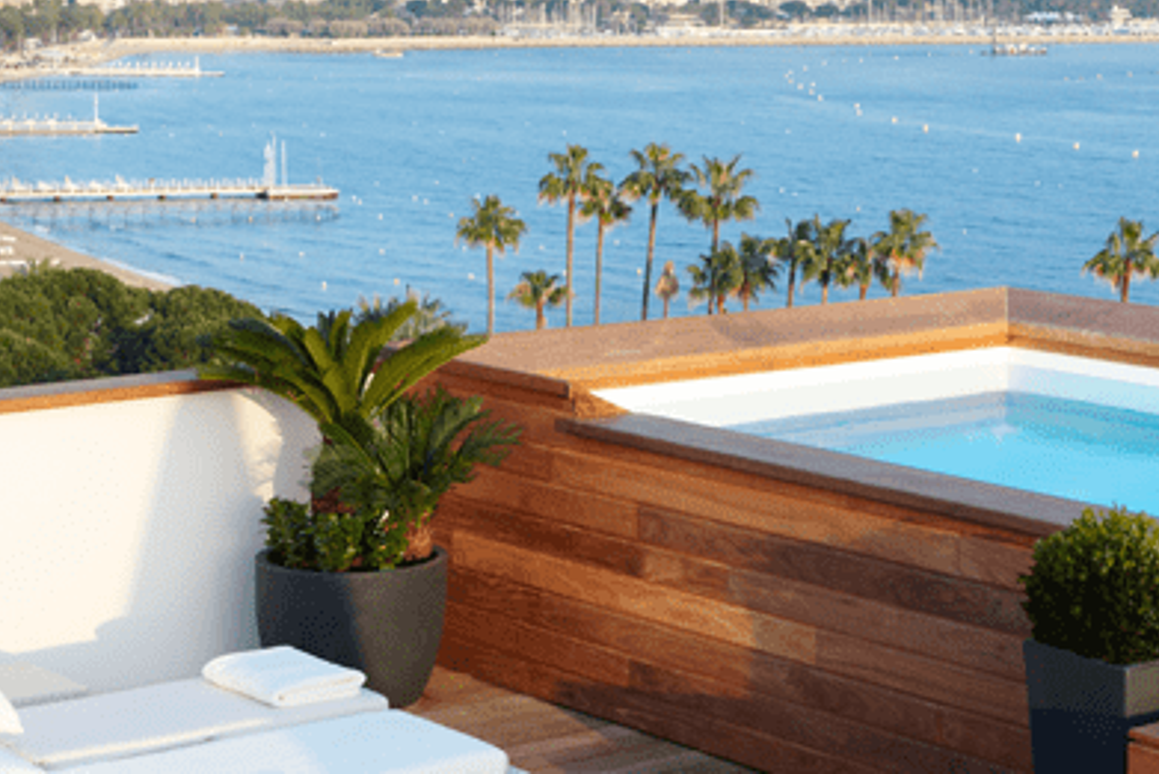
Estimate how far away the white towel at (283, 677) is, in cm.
398.6
